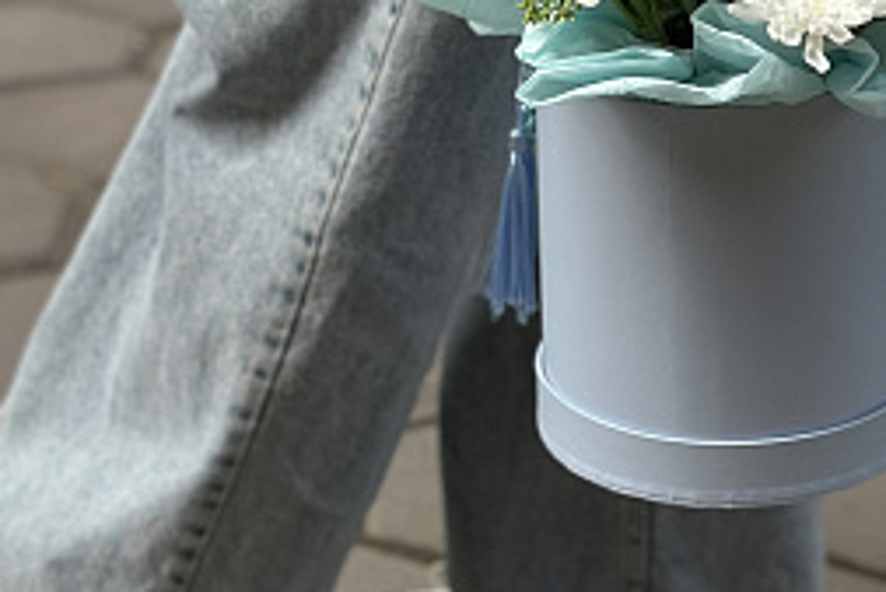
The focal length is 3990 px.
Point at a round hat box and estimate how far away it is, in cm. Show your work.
Pixel: (726, 299)
Edges: (649, 103), (807, 495)
Size in pixels = sqrt((807 - 649)**2 + (495 - 103)**2) = 423 px
True size ~ 16.9 cm
Distance = focal length * true size / size in pixels = 3990 * 16.9 / 423 = 159.4 cm
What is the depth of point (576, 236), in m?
1.60
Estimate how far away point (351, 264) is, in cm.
172.7
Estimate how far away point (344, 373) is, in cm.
174.5
